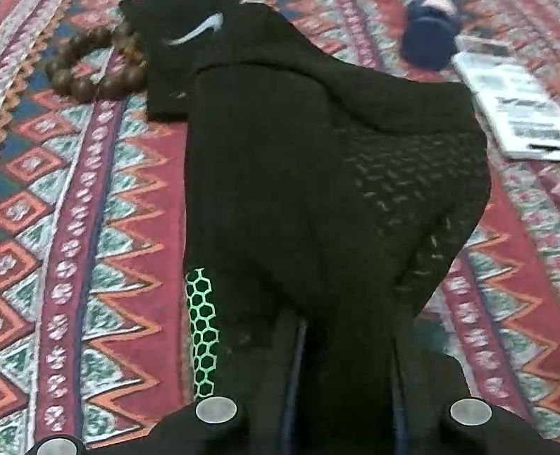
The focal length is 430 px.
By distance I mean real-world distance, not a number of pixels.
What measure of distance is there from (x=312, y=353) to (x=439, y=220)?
0.195ft

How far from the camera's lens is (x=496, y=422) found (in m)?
0.065

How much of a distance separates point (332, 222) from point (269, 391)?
4.6 centimetres

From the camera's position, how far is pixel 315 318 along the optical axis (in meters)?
0.101

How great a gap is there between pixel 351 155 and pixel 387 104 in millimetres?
26

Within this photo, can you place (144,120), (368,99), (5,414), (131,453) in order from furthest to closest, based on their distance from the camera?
(144,120)
(5,414)
(368,99)
(131,453)

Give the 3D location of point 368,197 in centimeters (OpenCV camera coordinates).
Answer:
(2.4, -0.8, 12.2)

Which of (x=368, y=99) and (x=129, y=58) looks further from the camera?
(x=129, y=58)

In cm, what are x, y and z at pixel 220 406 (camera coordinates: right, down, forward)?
(-1.1, 3.3, 7.7)

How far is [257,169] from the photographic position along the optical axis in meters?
0.117

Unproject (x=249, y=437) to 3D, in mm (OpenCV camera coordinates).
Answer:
(-6, 37, 74)

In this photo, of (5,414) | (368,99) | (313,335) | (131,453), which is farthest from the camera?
(5,414)

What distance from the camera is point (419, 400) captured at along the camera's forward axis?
7.6 centimetres

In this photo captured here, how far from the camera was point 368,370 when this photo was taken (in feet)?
0.313

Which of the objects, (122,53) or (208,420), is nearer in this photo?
(208,420)

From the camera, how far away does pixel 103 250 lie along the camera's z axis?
0.877ft

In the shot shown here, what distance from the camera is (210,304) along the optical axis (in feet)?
0.379

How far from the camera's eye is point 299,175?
0.380 feet

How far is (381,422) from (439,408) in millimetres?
23

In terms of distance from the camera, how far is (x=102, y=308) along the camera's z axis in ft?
0.798

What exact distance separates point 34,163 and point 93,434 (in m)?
0.210

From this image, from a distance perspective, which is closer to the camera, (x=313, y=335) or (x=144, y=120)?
(x=313, y=335)
